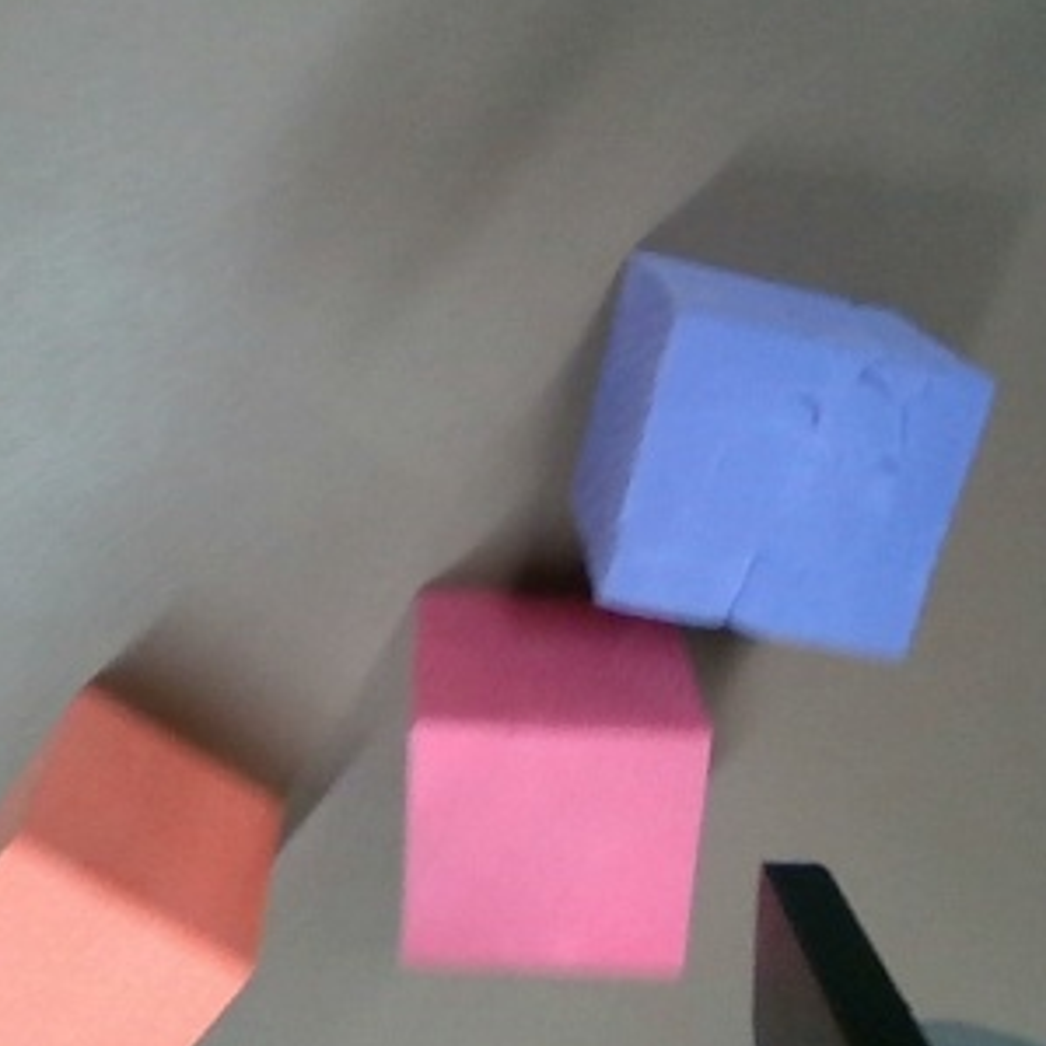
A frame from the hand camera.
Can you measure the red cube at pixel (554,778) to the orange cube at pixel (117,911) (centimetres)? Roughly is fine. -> about 9 centimetres
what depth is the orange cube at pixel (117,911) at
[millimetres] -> about 280 millimetres
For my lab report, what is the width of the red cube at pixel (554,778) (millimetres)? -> about 61 millimetres
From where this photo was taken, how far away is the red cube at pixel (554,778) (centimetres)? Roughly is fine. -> about 27 centimetres
